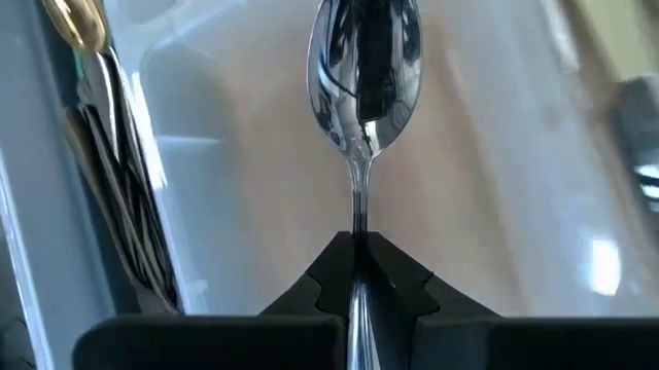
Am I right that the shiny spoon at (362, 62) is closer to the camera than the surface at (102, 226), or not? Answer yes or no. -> Yes
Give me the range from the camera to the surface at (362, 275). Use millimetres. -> 90 mm
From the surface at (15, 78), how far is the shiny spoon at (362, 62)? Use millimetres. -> 212 mm
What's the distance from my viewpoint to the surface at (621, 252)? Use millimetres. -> 120 mm
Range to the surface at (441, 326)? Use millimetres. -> 49 mm
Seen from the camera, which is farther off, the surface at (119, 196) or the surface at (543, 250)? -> The surface at (119, 196)
